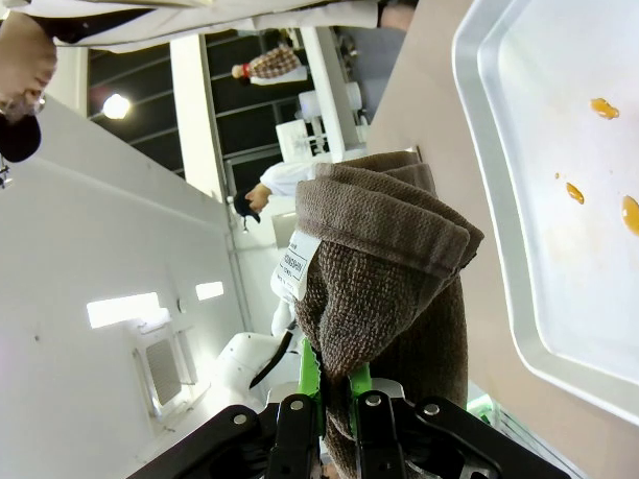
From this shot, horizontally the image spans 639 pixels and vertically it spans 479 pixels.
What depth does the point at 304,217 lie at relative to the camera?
4.81 inches

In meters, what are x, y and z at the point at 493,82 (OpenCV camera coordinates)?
(0.180, -0.163, 0.344)

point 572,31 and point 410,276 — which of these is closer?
point 410,276

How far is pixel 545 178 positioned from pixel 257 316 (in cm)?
539.9

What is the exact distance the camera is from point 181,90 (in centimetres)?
505.7

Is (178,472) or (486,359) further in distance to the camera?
(486,359)

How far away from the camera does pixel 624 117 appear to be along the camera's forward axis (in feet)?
0.596

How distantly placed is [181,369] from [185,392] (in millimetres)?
215

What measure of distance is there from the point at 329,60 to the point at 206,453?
2190mm

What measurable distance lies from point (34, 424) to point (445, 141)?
2076 millimetres

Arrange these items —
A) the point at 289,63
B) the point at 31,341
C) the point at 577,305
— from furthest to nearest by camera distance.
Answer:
the point at 289,63 → the point at 31,341 → the point at 577,305

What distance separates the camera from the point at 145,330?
9.047 ft

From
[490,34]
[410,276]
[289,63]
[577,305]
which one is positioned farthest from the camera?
[289,63]

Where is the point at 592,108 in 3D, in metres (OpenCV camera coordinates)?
(0.196, -0.095, 0.212)

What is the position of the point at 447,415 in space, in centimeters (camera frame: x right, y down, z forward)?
(3.4, 4.6, 8.9)

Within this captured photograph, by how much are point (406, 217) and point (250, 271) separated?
5.494 meters

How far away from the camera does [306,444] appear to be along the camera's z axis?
0.265 ft

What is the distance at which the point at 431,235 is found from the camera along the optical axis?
0.111m

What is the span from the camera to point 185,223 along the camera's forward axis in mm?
4129

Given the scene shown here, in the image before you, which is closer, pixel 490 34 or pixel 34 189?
pixel 490 34

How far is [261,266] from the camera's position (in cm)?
550.9

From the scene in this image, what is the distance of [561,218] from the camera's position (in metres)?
0.285

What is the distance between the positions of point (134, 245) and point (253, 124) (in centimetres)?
347.1
